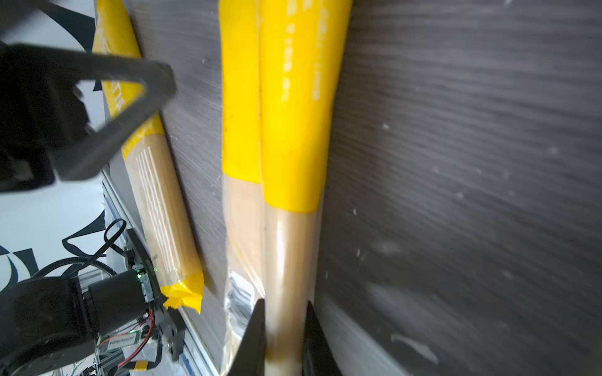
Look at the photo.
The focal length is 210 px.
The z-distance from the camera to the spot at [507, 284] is 6.2 cm.
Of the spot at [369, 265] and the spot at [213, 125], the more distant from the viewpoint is the spot at [213, 125].
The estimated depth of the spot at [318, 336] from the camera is 7.2 cm.
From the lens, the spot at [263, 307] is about 8.8 cm away.
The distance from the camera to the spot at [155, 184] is 19.3 cm.
